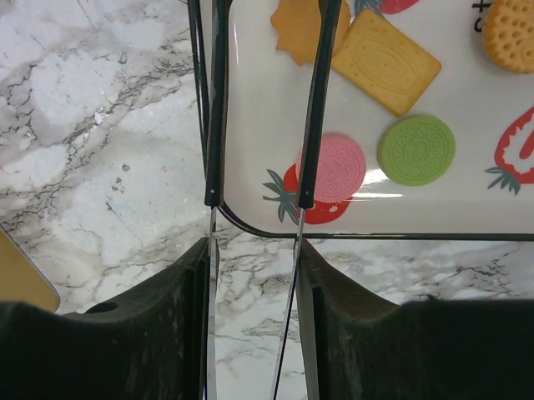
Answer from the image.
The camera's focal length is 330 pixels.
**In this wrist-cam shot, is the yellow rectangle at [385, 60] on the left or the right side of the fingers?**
right

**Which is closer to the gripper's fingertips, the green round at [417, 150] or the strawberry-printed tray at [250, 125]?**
the strawberry-printed tray

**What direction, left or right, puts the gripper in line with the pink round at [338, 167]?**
right

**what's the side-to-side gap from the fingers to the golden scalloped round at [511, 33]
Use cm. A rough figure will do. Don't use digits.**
thirteen centimetres to the right

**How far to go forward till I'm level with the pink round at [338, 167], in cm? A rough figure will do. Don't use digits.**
seven centimetres

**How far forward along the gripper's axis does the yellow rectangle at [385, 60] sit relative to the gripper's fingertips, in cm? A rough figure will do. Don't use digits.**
ten centimetres

